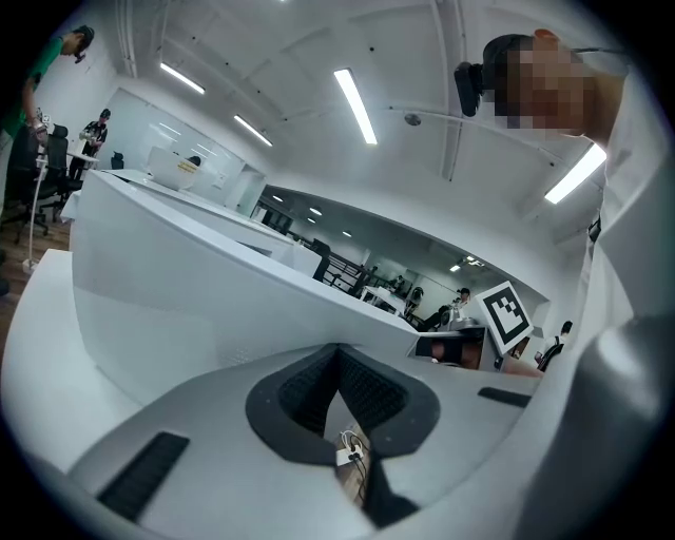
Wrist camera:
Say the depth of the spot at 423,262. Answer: 4.39 metres
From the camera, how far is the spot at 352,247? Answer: 4.87 metres
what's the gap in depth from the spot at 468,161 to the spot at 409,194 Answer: 0.91 metres
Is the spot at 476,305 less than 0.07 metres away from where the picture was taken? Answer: Nope
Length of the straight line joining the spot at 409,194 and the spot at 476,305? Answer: 3.36 metres
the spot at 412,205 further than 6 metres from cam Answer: Nope
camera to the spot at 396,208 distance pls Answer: 2.97 metres
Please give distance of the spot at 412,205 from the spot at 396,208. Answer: 0.34 metres
